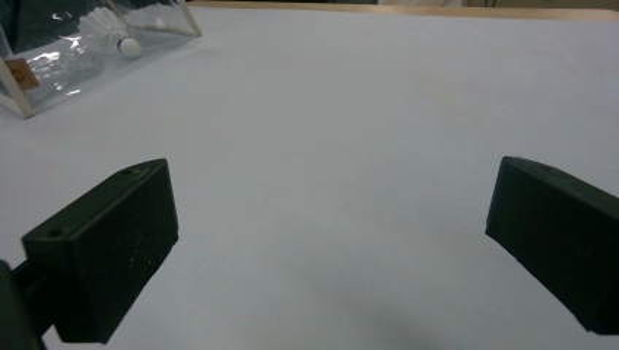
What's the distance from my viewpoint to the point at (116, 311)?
Judging by eye, the point at (116, 311) is 65 millimeters from the camera.
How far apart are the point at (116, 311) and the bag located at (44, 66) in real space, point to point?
Measured in 3D, the distance from the point at (116, 311) to the bag located at (44, 66) is 582 millimeters.
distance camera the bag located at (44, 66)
The image puts the bag located at (44, 66) at a depth of 478 millimeters.
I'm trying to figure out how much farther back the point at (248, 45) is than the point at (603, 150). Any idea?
Relative to the point at (603, 150), the point at (248, 45) is further back by 229 millimeters.
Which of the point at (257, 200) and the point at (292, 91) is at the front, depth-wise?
Out of the point at (257, 200) and the point at (292, 91), closest to the camera is the point at (257, 200).
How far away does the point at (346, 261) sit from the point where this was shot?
The scene depth at the point at (346, 261) is 160 millimeters.
